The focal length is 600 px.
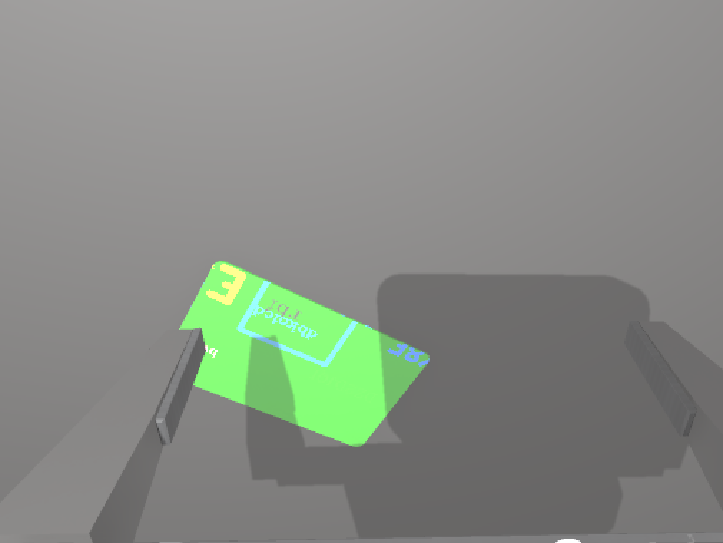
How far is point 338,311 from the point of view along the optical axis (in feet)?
0.693

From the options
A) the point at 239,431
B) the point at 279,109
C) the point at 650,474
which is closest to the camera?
the point at 279,109

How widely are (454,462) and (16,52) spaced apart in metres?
0.212

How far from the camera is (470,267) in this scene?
0.669ft

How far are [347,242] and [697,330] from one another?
0.451 ft

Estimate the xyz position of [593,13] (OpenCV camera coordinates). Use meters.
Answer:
(0.065, -0.072, 0.164)

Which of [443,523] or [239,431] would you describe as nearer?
[239,431]

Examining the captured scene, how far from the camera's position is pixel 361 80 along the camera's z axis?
0.562 feet

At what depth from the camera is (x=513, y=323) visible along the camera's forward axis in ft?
0.710

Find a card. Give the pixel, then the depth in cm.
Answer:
(297, 357), 22.0 cm

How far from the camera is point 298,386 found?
0.226 meters

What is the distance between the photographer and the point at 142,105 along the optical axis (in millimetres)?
173

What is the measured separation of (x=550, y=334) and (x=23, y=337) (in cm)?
18.9

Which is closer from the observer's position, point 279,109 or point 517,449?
point 279,109

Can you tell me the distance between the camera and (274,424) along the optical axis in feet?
0.777

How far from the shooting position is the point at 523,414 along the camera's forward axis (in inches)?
9.43

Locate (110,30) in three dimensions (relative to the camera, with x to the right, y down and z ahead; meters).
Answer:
(-0.068, -0.065, 0.163)

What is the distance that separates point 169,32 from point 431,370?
0.144 meters
